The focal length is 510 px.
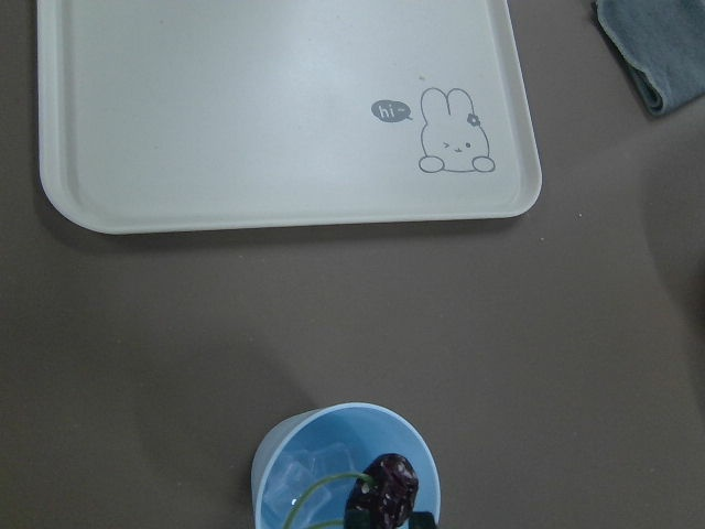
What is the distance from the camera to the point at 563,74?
40.3 centimetres

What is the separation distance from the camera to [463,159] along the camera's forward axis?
13.84 inches

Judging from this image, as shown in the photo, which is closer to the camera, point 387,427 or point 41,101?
point 387,427

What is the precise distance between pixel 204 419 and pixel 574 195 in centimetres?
29.9

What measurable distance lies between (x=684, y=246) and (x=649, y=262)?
0.044 meters

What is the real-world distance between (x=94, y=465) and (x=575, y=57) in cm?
43.5

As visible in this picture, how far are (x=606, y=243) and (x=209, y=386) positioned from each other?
11.75 inches

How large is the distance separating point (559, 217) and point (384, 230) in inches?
5.48

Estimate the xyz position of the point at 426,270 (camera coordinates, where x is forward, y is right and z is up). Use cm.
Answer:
(32.6, 4.7, -0.2)

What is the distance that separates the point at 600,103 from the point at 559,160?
74 mm

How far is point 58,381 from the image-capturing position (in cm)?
24.6

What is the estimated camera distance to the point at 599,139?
0.402 meters

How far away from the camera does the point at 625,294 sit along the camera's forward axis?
0.378 meters

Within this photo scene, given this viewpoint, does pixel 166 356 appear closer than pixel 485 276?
Yes

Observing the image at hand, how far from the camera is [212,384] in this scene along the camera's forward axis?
269mm

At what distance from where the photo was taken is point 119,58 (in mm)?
287

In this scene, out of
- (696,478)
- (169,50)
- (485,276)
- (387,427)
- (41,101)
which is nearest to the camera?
(387,427)

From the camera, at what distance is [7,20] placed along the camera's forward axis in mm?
271

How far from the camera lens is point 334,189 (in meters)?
0.315

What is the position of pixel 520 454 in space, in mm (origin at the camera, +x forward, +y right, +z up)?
(322, 105, -118)

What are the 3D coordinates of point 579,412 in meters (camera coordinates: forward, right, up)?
(0.343, 0.152, -0.097)

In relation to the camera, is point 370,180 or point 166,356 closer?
point 166,356

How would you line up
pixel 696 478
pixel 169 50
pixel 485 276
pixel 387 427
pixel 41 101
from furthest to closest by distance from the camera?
pixel 696 478 > pixel 485 276 > pixel 169 50 > pixel 41 101 > pixel 387 427
